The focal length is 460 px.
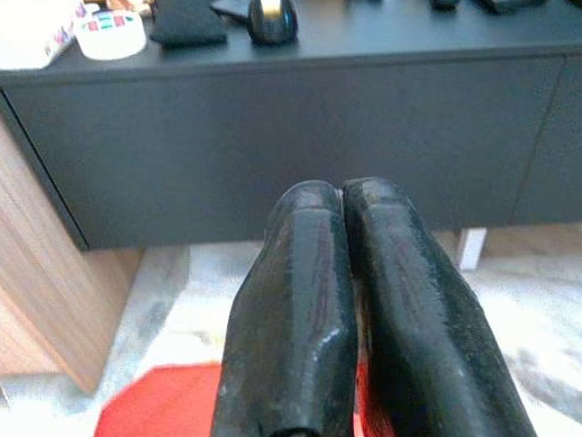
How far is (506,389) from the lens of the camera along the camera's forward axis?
61 millimetres

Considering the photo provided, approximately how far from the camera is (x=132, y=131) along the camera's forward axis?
0.679 m

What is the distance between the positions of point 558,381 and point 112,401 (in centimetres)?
79.6

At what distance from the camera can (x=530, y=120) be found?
26.13 inches

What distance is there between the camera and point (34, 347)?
30.10 inches

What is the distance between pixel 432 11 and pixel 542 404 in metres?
0.714

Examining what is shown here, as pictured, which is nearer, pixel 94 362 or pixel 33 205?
pixel 33 205

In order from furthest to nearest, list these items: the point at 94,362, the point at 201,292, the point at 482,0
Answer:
the point at 201,292, the point at 94,362, the point at 482,0

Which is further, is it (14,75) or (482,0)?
(482,0)

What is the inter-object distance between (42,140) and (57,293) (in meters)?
0.260

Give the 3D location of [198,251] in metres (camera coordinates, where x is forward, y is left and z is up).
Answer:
(1.134, 0.228, -0.080)

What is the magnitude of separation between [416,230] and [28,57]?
0.686m

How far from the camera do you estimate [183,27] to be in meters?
0.650

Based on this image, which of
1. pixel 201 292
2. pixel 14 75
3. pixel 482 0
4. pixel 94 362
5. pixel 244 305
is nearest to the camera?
pixel 244 305

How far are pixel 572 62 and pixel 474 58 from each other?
0.140 m

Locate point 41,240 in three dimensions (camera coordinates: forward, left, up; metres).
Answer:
(0.743, 0.398, -0.036)

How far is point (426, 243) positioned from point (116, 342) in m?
1.012

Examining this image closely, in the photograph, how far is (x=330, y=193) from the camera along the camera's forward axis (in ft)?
0.276

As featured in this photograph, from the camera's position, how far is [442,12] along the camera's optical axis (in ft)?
2.246

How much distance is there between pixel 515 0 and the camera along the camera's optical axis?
0.674 m

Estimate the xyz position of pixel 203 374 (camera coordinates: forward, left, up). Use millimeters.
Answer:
(408, 77, -138)

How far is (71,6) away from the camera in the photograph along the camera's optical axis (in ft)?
2.248

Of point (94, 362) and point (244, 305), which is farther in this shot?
point (94, 362)
